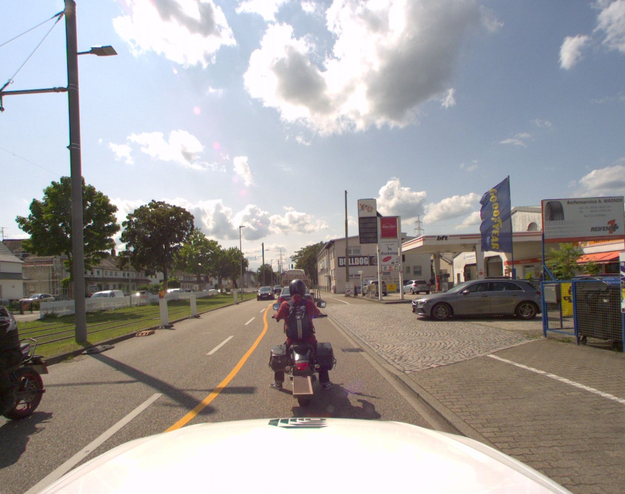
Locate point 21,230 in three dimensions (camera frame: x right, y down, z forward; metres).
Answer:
(-19.16, -1.08, 22.22)

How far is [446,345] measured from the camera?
314 inches

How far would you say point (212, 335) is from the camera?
10.9 metres

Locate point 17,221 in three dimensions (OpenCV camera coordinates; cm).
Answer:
(-1963, -165, 2253)

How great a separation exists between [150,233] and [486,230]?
3529 cm

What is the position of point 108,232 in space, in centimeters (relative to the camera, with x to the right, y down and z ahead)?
(-1496, -105, 2509)

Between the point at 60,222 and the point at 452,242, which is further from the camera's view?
the point at 452,242

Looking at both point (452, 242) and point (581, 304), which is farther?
point (452, 242)

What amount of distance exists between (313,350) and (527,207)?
37.3m

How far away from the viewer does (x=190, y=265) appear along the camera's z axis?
5350 cm

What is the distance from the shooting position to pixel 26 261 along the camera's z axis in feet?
149

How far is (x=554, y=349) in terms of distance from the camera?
6.91 meters

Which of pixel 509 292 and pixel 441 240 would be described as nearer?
pixel 509 292

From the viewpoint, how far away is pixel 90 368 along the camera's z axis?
6756mm

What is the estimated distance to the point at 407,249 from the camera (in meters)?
33.4

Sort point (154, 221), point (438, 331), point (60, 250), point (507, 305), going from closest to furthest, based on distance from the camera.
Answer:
point (438, 331)
point (507, 305)
point (60, 250)
point (154, 221)

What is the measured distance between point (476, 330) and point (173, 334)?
9560mm

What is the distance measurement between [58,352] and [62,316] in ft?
67.4

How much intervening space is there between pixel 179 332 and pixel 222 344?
4116 mm

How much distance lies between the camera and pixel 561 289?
28.1 feet

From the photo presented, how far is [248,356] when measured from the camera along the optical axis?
745cm

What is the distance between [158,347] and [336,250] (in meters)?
41.7

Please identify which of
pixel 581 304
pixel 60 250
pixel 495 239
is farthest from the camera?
pixel 60 250
